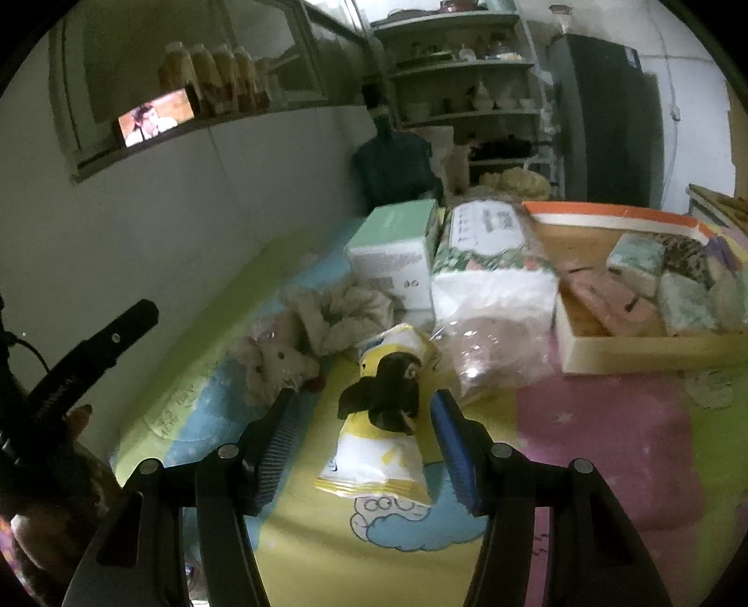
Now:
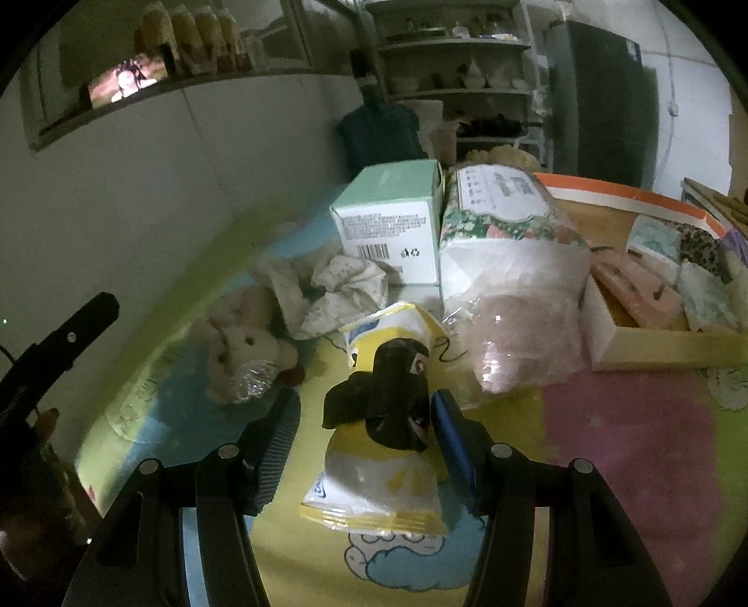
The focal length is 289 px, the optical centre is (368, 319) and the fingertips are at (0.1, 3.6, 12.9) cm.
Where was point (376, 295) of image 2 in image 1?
[383, 319]
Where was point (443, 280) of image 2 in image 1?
[435, 305]
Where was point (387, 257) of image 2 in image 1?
[392, 287]
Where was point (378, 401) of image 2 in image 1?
[377, 398]
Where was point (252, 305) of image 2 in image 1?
[283, 326]
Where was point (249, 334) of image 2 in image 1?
[281, 349]
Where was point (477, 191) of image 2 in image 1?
[465, 229]
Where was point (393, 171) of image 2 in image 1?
[396, 213]
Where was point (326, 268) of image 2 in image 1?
[343, 297]
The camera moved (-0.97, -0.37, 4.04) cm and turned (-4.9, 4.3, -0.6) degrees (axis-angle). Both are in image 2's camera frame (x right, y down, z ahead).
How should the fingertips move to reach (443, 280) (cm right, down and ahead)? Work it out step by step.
Same point in image 1: (435, 305)
Lens distortion: small
With the camera's turn undone = (435, 305) rotated by (4.9, -4.3, 0.6) degrees = (413, 281)
Shift in x = 413 - 443 = -30 px
Pixels from centre = 413 - 368 = 45 px
Depth = (focal length * move right - pixels from centre * move ahead) / shift = (289 * (-0.97) - 45 * 4.04) / (-30) = (-280.33 - 181.8) / (-30) = -462.13 / (-30) = 15.4 cm
Right of the camera ≈ 4.2 cm
Down from the camera ≈ -2.1 cm
From the fingertips = (right, down, depth) - fingertips = (4.2, -2.1, 15.4) - (0.1, 3.6, 12.9) = (4.1, -5.7, 2.5) cm
Would the fingertips close on that exact spot? no
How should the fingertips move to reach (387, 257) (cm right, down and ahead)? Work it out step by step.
Same point in image 1: (392, 287)
Lens distortion: small
With the camera's turn undone = (392, 287) rotated by (4.9, -4.3, 0.6) degrees = (371, 262)
Shift in x = 371 - 387 = -16 px
Pixels from centre = 371 - 368 = 3 px
Depth = (focal length * move right - pixels from centre * move ahead) / shift = (289 * (-0.97) - 3 * 4.04) / (-16) = (-280.33 - 12.12) / (-16) = -292.45 / (-16) = 18.3 cm
Right of the camera = (x - centre x) * depth / focal length = (387 - 368) * 18.3 / 289 = 1.2 cm
Down from the camera = (y - centre y) * depth / focal length = (257 - 319) * 18.3 / 289 = -3.9 cm
From the fingertips = (right, down, depth) - fingertips = (1.2, -3.9, 18.3) - (0.1, 3.6, 12.9) = (1.1, -7.5, 5.4) cm
Would the fingertips close on that exact spot? no
